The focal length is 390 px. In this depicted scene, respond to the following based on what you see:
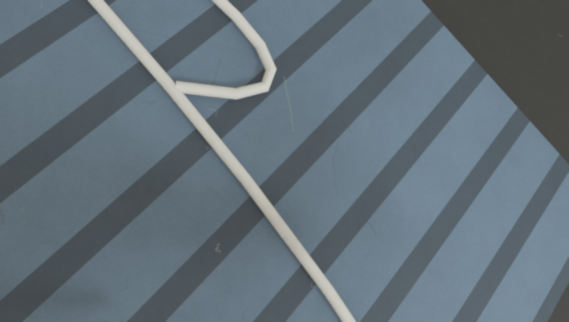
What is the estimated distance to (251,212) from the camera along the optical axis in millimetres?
146

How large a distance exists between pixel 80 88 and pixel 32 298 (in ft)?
0.233

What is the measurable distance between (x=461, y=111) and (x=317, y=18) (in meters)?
0.081

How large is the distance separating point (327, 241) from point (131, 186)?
76 mm

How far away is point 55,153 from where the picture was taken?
131 mm

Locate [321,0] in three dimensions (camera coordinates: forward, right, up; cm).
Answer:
(17.2, 1.6, 7.2)

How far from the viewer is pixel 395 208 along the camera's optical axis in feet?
0.537

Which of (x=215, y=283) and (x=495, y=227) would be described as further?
(x=495, y=227)

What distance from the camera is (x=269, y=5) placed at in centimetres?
16.4

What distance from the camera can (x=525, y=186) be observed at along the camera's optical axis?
0.186 metres

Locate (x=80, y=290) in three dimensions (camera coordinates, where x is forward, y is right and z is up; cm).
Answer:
(12.5, -6.7, -4.2)

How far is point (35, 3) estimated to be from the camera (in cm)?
13.8

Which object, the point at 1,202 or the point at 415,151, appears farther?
the point at 415,151

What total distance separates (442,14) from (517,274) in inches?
5.05

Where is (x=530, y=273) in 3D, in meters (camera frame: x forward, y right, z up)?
(0.177, 0.113, -0.052)

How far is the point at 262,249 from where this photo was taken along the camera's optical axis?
145mm

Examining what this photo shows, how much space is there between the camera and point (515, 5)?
0.207m

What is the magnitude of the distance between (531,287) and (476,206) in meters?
0.045

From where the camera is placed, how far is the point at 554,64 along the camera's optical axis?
20.7 centimetres

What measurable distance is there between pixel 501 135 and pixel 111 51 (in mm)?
177
